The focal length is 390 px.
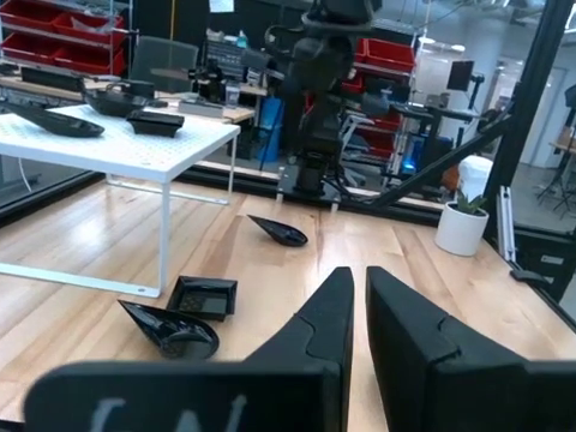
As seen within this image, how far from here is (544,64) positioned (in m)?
0.644

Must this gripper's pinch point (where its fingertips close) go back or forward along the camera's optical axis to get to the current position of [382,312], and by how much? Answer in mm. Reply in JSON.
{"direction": "back", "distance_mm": 25}

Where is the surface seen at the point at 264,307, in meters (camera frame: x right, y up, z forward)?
(-0.024, -0.099, 0.423)

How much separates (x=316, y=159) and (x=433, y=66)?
10.158ft

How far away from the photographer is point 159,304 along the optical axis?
1.322 feet

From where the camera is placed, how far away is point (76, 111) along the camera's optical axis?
537 mm

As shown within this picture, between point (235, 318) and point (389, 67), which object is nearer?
point (235, 318)

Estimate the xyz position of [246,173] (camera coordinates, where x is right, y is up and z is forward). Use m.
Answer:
(-0.082, 0.087, 0.805)

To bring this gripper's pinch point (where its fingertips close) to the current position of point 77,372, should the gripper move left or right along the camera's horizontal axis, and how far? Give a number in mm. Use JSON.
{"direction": "left", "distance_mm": 40}

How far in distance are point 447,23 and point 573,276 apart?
3.247 meters

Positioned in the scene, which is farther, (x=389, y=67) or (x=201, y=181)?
(x=389, y=67)

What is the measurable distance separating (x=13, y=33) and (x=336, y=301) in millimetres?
3878

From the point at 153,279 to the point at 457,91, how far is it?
341.9 centimetres

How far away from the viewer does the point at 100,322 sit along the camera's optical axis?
1.203 ft

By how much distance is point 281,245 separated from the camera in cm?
57.6

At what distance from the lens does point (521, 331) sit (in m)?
0.444

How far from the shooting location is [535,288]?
0.563 metres

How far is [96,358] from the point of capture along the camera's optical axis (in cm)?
32.6

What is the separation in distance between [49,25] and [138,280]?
11.278ft

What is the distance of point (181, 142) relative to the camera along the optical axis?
1.547 ft

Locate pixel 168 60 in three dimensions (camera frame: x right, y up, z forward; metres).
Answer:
(-0.924, 1.216, 3.143)

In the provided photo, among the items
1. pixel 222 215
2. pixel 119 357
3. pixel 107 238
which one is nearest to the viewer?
pixel 119 357

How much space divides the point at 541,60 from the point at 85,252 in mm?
772

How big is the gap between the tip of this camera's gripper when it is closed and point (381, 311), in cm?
2.4

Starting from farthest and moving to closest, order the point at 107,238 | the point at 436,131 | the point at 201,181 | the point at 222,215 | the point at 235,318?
the point at 436,131 > the point at 201,181 > the point at 222,215 > the point at 107,238 > the point at 235,318

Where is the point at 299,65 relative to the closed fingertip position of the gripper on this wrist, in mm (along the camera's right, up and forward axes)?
(-7, 186, 322)

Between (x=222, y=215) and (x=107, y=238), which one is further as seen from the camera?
(x=222, y=215)
